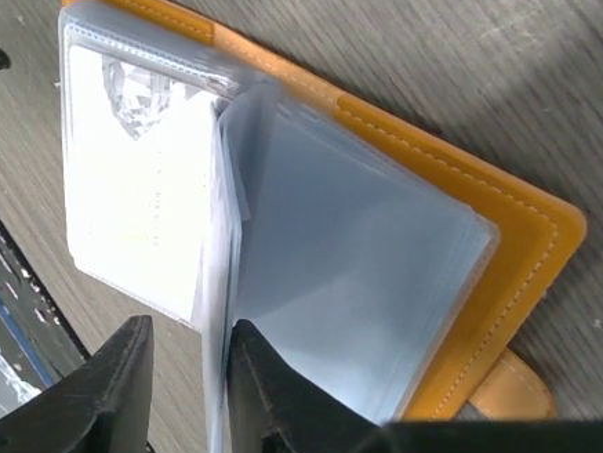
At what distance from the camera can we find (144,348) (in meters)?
0.12

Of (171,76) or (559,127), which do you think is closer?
(559,127)

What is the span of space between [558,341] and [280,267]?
65mm

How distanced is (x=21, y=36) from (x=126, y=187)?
8.7 cm

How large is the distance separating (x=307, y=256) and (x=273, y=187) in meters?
0.02

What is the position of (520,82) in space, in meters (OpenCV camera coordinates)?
(0.041, -0.028, 0.126)

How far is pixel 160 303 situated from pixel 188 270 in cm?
2.2

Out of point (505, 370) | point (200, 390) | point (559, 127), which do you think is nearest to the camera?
point (559, 127)

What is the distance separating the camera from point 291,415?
0.08m

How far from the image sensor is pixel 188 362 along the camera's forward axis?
241 mm

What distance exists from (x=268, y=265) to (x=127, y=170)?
0.05m

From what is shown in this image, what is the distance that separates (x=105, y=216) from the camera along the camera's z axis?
18.8cm

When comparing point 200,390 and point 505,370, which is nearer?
point 505,370

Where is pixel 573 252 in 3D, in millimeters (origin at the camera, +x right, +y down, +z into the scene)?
(54, 5, 130)

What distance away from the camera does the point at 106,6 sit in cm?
16.9

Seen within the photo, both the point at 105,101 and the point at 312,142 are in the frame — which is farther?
the point at 105,101

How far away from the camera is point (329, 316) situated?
155 mm

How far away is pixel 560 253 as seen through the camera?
13.1 centimetres

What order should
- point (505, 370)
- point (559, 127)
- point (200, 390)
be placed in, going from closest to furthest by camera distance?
point (559, 127) < point (505, 370) < point (200, 390)

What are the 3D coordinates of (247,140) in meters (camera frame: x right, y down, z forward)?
(-0.014, -0.021, 0.146)

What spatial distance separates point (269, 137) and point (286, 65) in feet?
0.06

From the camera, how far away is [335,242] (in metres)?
0.15

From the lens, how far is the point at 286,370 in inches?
4.14
